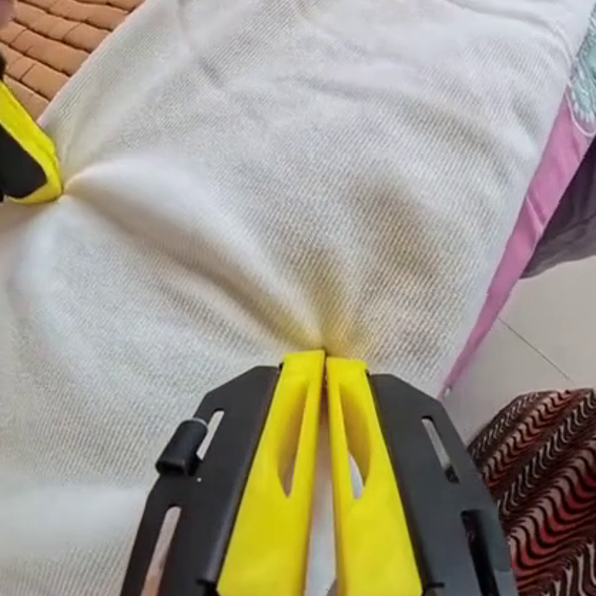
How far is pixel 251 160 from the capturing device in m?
0.208

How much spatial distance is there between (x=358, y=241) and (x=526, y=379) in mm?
777

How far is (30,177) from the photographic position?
0.200 m

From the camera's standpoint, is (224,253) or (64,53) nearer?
(224,253)

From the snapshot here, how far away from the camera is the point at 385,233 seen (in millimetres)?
186

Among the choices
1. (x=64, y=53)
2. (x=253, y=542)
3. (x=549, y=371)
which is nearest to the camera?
(x=253, y=542)

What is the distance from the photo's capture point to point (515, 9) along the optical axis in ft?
0.776

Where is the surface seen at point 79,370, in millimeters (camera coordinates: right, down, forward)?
(-110, 33, 183)

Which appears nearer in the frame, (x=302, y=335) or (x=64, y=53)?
(x=302, y=335)

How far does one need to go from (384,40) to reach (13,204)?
256 millimetres

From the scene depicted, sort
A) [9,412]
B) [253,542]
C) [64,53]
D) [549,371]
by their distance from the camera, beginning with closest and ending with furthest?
[253,542], [9,412], [64,53], [549,371]

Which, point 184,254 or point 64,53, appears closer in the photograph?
point 184,254

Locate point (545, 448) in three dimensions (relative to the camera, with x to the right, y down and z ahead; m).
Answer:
(0.351, 0.206, 0.473)

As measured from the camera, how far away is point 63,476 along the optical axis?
0.542ft

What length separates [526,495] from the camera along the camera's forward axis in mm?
422

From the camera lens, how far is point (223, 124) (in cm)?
21.9

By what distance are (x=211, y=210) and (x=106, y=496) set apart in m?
0.147

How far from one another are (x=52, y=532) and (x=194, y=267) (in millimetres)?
145

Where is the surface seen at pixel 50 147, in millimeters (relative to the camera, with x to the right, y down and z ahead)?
(-153, -96, 217)

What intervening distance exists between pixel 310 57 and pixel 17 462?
0.280 metres

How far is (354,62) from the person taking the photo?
0.737ft

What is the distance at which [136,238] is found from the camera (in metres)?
0.203

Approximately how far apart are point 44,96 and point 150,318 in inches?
9.78
